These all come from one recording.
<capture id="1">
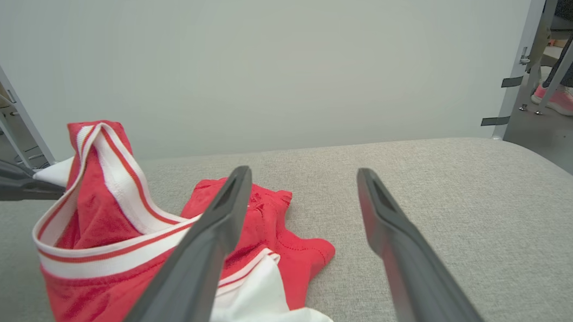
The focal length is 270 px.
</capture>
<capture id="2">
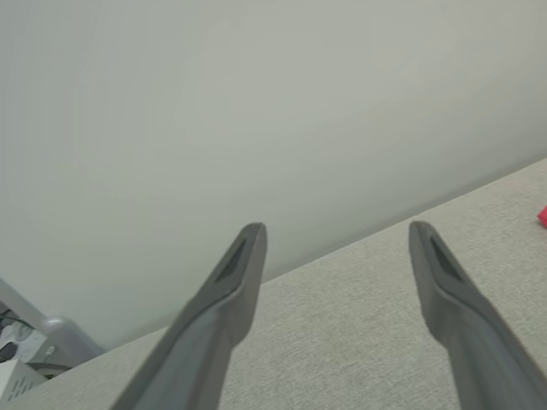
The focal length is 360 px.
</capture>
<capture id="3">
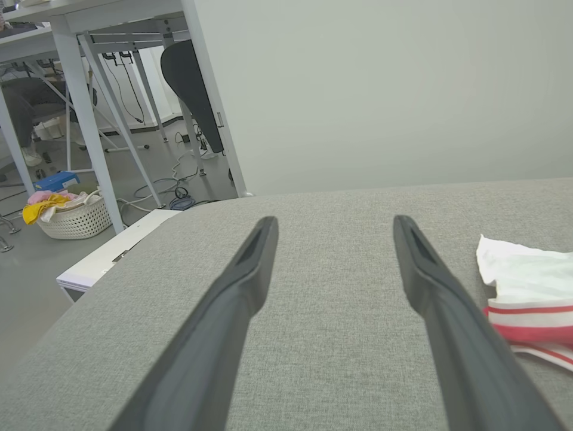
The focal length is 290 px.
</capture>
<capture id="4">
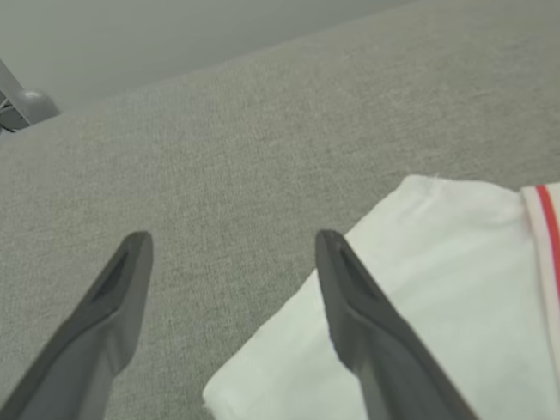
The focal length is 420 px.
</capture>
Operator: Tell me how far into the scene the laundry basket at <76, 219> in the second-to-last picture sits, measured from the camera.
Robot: 1231 mm, roughly.
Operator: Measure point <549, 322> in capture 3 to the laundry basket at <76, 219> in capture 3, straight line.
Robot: My estimate is 1458 mm.
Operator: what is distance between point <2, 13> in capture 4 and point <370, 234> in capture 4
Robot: About 484 mm.
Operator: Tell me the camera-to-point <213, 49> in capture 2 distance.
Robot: The depth is 425 mm.
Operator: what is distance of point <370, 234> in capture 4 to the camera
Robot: It's about 178 mm away.
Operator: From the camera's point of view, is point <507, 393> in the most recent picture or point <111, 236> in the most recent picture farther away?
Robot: Point <111, 236> in the most recent picture, it's more distant.
